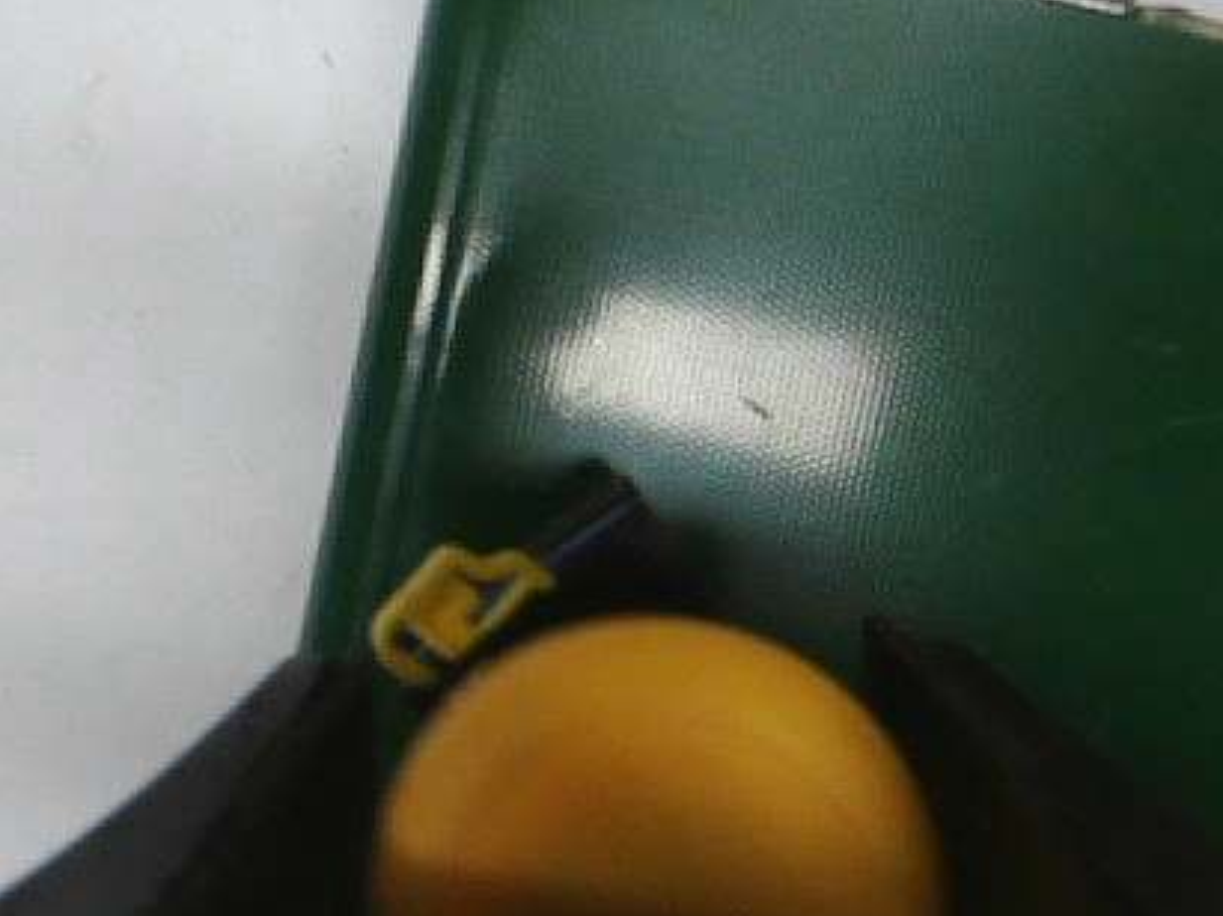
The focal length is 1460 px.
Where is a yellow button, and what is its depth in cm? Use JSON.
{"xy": [662, 884], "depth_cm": 10.2}
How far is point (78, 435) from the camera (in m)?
0.230
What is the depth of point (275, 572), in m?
0.234
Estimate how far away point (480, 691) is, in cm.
11.2
